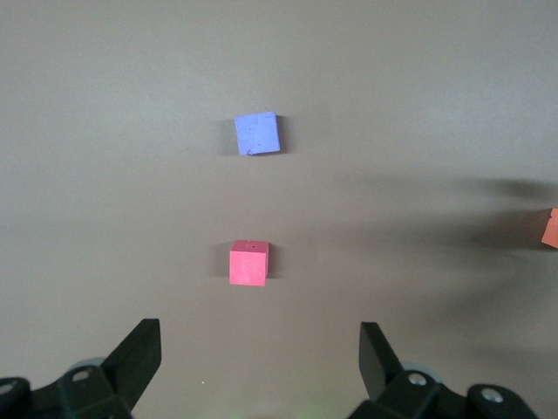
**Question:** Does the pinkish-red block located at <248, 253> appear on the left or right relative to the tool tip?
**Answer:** left

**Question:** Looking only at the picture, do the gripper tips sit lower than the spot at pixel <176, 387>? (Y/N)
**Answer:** N

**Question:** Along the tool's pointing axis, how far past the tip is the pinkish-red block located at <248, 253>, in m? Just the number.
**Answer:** 0.387

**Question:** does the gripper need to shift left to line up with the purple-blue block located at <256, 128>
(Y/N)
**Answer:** Y

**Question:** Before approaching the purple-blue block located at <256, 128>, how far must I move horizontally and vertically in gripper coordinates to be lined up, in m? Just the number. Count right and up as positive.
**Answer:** [-0.028, 0.159]

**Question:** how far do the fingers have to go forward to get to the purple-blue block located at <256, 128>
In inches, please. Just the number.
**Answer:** 14.3

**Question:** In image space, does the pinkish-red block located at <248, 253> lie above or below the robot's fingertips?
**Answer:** above

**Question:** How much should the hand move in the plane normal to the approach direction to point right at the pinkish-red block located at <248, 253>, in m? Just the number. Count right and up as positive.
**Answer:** [-0.044, -0.038]

